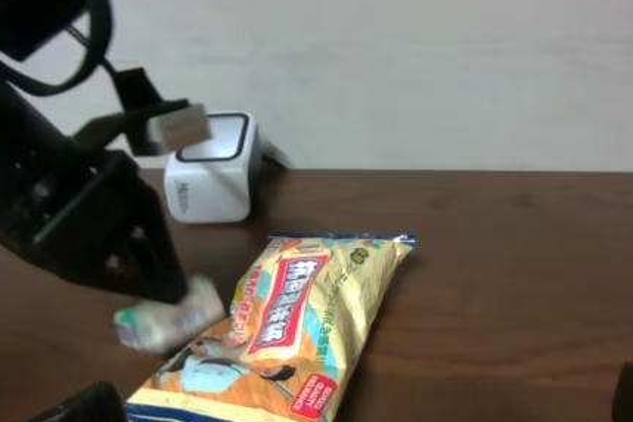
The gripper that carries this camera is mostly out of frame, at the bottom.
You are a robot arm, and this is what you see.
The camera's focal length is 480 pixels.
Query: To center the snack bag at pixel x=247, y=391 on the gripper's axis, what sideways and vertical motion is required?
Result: 6.0cm to the left, 10.6cm down
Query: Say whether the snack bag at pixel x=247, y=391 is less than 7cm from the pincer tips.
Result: No
